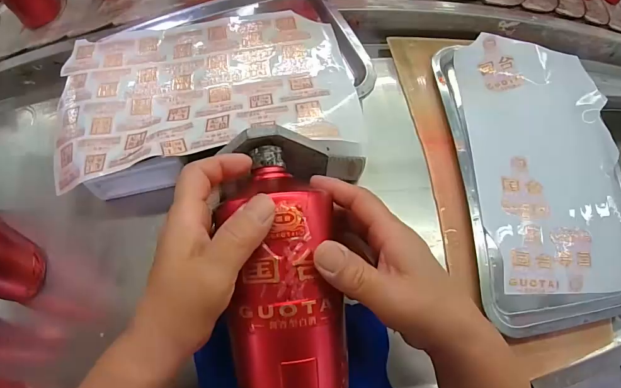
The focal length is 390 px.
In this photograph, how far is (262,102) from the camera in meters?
0.356

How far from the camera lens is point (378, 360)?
0.291 meters

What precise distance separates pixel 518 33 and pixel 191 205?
532mm

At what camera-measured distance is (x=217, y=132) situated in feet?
1.074

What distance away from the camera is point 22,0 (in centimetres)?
38.8

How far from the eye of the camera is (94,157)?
32.2 centimetres

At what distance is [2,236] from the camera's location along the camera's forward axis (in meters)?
0.275

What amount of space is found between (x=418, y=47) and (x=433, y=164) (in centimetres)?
18.0

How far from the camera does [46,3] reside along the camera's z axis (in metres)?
0.432

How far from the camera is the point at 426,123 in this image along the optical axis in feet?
1.416

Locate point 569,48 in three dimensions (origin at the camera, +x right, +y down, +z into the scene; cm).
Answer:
(44.4, -23.9, 50.5)

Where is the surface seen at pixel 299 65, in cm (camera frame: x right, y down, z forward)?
(-0.8, -13.4, 39.0)

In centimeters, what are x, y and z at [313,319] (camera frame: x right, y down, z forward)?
(0.3, 7.4, 22.5)

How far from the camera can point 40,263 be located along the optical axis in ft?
1.079
